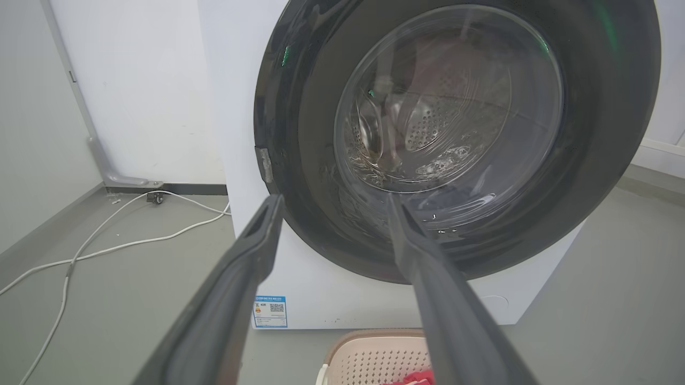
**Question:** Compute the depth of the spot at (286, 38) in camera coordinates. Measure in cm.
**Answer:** 26.8 centimeters

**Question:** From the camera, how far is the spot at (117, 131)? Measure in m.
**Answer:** 0.924 meters

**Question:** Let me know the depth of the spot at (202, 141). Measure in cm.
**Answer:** 97.0 centimeters

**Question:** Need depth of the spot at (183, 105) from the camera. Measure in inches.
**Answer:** 35.2 inches

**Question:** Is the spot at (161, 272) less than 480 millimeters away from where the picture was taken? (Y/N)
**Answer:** N

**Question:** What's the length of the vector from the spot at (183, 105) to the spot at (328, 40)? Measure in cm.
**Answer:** 82.1 centimeters

